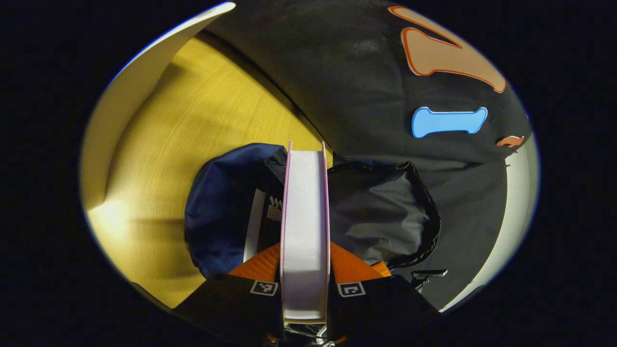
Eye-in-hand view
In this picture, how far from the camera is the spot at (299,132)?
19.2 inches
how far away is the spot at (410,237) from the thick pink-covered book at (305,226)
7.5 inches
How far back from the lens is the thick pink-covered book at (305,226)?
3.9 inches
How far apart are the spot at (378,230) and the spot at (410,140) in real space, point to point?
16.3 inches
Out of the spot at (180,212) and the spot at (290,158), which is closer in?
the spot at (290,158)
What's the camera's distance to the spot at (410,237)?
7.1 inches
